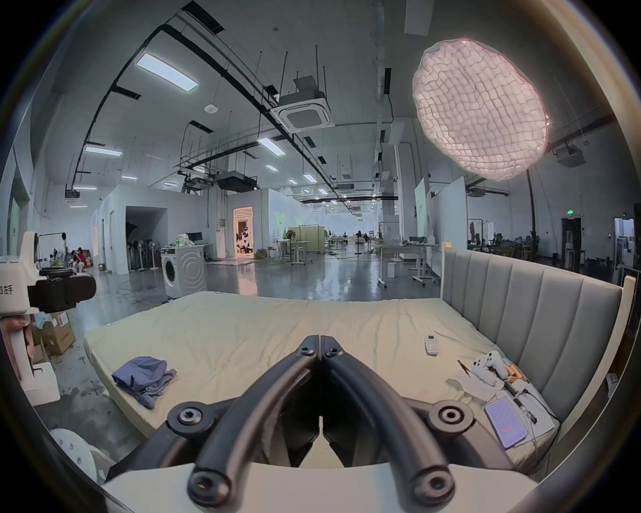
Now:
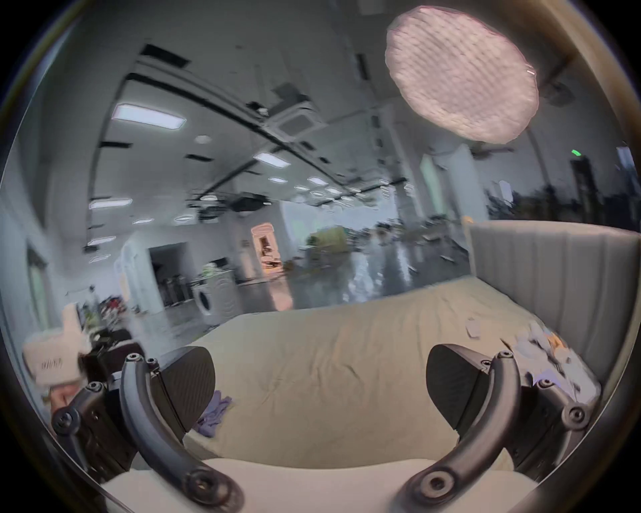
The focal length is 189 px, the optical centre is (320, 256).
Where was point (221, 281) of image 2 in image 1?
[190, 254]
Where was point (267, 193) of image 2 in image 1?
[257, 178]
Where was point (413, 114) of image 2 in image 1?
[421, 137]
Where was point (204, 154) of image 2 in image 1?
[207, 124]
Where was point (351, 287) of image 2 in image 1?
[318, 287]
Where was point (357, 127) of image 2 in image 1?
[362, 136]
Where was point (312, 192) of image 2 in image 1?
[302, 188]
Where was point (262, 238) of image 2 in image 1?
[242, 222]
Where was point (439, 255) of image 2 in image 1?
[410, 275]
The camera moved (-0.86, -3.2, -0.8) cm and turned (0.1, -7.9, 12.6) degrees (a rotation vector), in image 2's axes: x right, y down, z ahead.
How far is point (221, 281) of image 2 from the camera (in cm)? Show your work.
Same point in image 1: (190, 254)
Lens distortion: too large to triangulate
Estimated depth ≈ 283.9 cm
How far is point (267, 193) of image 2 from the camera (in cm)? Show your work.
Same point in image 1: (257, 178)
Lens distortion: too large to triangulate
Estimated depth ≈ 801.7 cm
